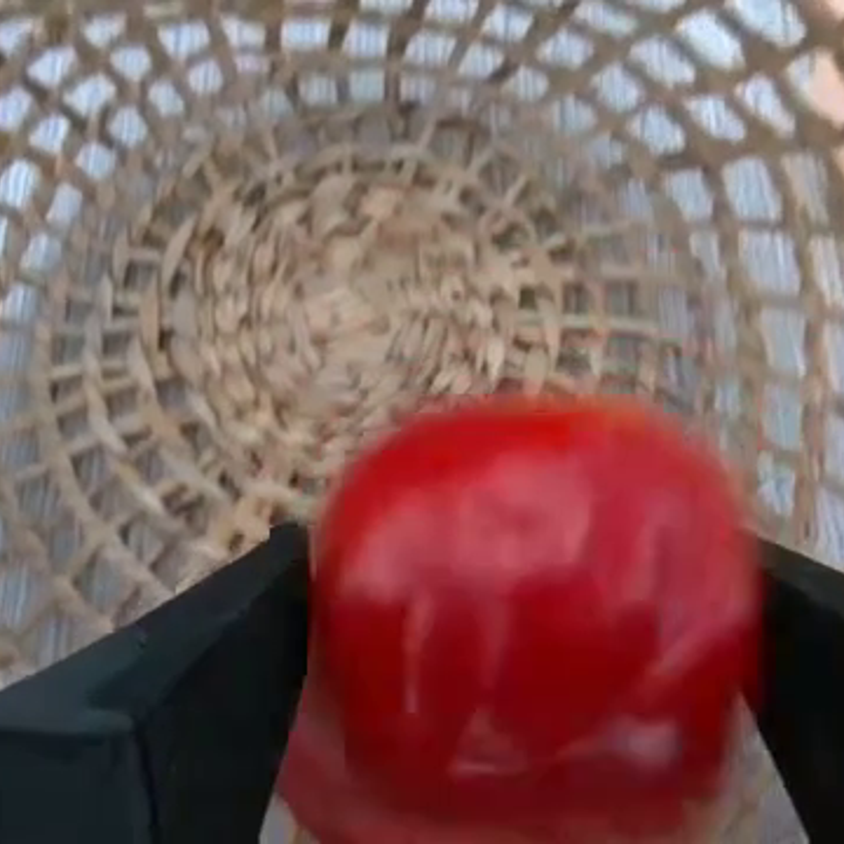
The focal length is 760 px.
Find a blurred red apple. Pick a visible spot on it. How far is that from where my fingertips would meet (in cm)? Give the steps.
Where the fingertips would meet: pixel (526, 555), depth ~ 10.9 cm
Blurred red apple: pixel (526, 613), depth ~ 8.2 cm
Forward = object depth - fingertip depth = 8.2 - 10.9 = -2.7 cm
Right of the fingertips ~ -0.3 cm
Down from the fingertips ~ 0.2 cm
Total distance = sqrt(forward**2 + right**2 + down**2) = sqrt((-2.7)**2 + (-0.3)**2 + 0.2**2) = 2.7 cm
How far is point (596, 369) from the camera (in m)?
0.26
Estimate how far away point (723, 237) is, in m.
0.26
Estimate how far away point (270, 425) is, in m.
0.26
